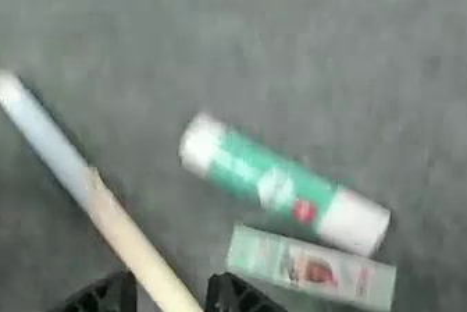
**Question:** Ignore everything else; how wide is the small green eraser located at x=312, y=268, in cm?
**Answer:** 1.7 cm

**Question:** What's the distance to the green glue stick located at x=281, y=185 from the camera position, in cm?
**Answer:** 23.5 cm

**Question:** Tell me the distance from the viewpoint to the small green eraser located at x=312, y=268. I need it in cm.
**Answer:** 22.5 cm

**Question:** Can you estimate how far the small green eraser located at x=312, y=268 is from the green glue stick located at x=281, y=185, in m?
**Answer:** 0.033 m

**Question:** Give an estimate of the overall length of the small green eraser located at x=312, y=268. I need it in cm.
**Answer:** 6.0 cm

